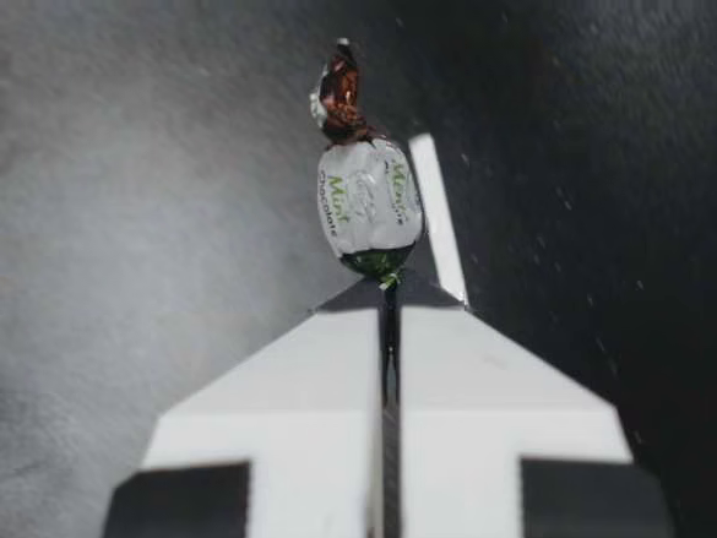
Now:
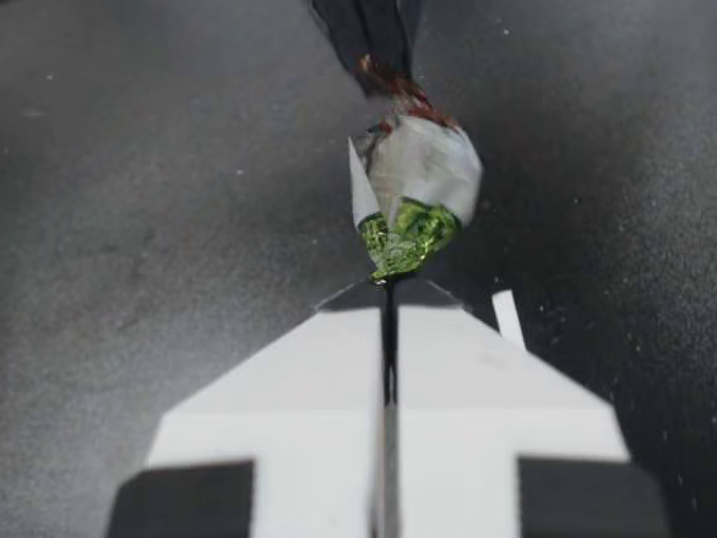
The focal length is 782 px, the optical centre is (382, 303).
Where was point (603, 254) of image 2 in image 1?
[535, 94]
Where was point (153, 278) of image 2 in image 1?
[21, 117]
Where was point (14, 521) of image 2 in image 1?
out of view
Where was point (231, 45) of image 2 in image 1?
out of view
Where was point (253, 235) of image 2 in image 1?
[132, 64]
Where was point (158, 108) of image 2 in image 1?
out of view
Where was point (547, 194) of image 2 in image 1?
[474, 17]
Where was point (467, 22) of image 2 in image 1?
out of view
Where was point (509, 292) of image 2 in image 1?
[430, 139]
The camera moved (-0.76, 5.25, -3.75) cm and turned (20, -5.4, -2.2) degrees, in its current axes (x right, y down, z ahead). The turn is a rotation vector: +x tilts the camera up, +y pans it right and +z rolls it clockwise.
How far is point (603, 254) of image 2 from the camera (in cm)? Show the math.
In image 1: (535, 94)
Lens distortion: small
With the camera's turn undone = (535, 94) rotated by (-20, 5.4, 2.2) degrees = (611, 378)
Shift in y = 378 - 254 = 124 px
Pixels from centre = 378 - 303 = 75 px
Depth = (focal length * move down - pixels from centre * move ahead) / shift = (782 * 5.25 - 75 * (-3.75)) / 124 = (4105.5 - (-281.25)) / 124 = 4386.75 / 124 = 35.4 cm
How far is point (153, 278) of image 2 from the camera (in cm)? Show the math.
In image 1: (21, 117)
Lens distortion: small
With the camera's turn undone = (21, 117) rotated by (-20, 5.4, 2.2) degrees = (116, 384)
Shift in y = 384 - 278 = 106 px
Pixels from centre = 384 - 303 = 81 px
Depth = (focal length * move down - pixels from centre * move ahead) / shift = (782 * 5.25 - 81 * (-3.75)) / 106 = (4105.5 - (-303.75)) / 106 = 4409.25 / 106 = 41.6 cm
